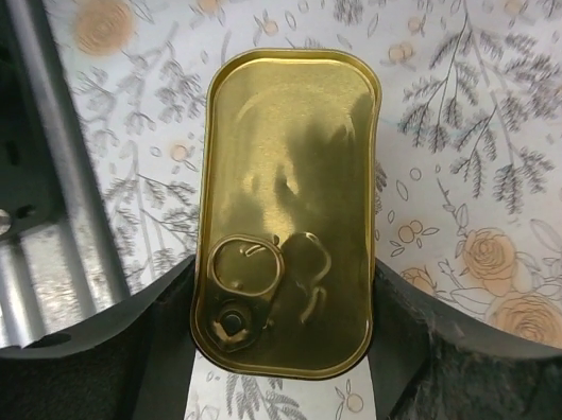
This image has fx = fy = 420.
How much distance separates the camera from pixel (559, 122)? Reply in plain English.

The distance between the lens and pixel (559, 122) is 21.5 centimeters.

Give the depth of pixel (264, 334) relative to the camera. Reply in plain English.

Pixel (264, 334) sits 11.9 centimeters from the camera.

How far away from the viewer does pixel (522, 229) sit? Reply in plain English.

From where the picture was taken, pixel (522, 229) is about 20.7 centimeters away.

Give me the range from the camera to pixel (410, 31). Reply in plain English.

From where the picture was taken, pixel (410, 31) is about 23.1 centimeters away.

